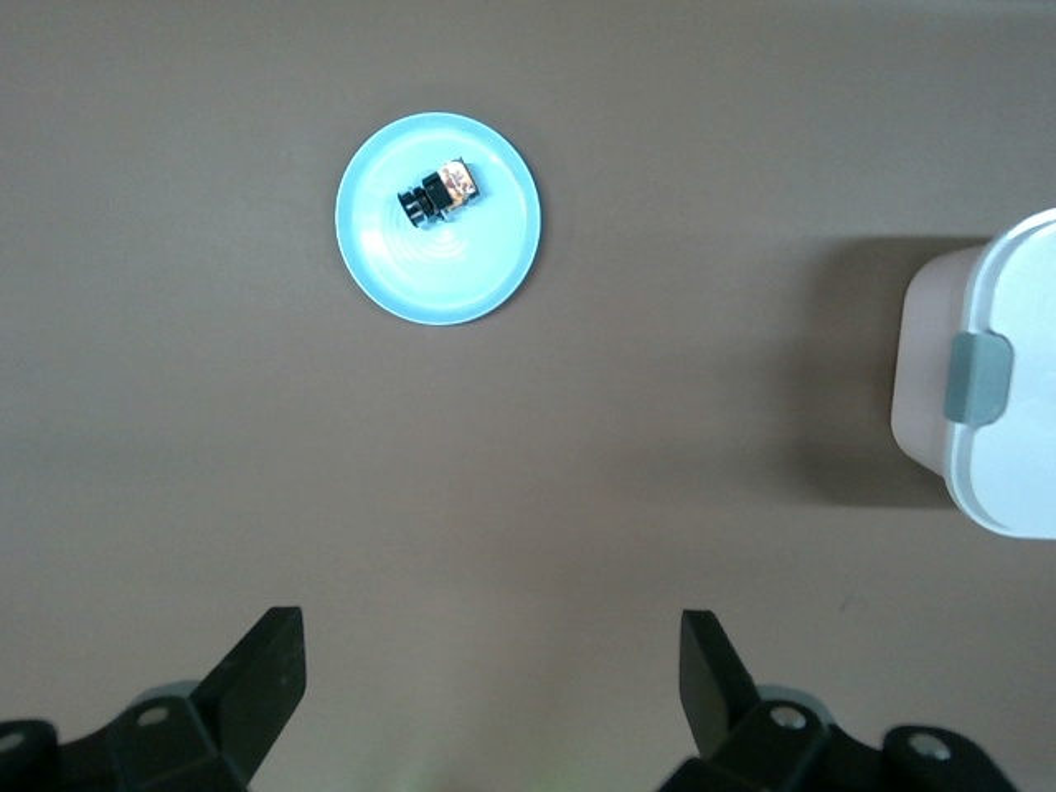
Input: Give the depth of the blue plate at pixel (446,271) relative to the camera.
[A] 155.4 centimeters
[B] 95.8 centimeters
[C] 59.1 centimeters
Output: C
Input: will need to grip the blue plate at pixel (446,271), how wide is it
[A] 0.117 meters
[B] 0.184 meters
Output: B
